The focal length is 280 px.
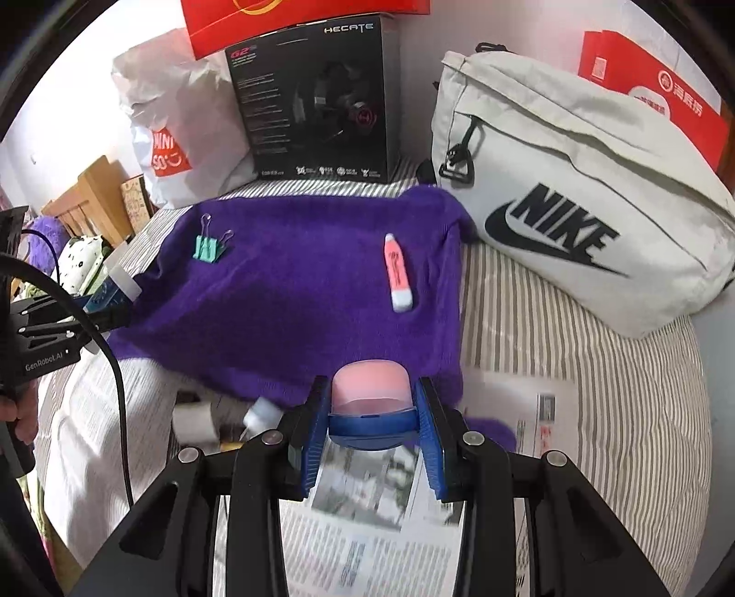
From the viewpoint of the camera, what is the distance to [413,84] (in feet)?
0.946

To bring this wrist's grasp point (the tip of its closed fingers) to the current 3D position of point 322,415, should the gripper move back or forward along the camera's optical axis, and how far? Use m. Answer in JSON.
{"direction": "back", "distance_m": 0.036}

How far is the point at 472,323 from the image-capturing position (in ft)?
0.737

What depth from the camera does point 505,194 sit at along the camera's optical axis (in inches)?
8.38

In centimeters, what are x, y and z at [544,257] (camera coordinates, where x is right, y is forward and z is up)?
(15.4, 21.9, 5.0)

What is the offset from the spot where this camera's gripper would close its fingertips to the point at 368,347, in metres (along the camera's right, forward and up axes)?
(-0.005, 0.083, 0.010)

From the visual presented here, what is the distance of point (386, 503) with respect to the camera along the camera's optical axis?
0.494ft

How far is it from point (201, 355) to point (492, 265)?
28.8 cm

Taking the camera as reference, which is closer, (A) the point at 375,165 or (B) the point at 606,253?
(B) the point at 606,253

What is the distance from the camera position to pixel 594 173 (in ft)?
0.500

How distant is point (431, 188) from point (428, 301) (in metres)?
0.124

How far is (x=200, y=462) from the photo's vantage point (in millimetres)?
61

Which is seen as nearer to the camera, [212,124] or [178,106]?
[178,106]

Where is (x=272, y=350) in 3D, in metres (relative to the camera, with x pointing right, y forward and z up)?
(-0.082, 0.216, -0.031)

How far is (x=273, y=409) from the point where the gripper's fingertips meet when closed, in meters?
0.085

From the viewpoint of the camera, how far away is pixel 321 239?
288 millimetres

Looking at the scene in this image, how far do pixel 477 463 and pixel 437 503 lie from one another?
0.375 ft

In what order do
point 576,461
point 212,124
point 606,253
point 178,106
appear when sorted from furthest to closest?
point 212,124, point 178,106, point 606,253, point 576,461

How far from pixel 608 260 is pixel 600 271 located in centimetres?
1.3

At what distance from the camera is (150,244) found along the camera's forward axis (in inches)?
13.41

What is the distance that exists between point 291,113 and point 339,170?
10.7cm

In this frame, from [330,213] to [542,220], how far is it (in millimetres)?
210

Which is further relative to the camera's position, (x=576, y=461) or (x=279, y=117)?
(x=279, y=117)

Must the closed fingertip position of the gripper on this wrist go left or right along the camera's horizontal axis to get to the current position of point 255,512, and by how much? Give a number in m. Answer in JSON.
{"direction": "left", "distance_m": 0.027}

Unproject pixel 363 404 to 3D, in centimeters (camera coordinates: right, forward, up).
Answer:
(-0.4, 10.4, -3.5)

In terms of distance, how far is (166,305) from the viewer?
0.254m

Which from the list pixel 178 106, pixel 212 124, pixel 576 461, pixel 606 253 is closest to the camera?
pixel 576 461
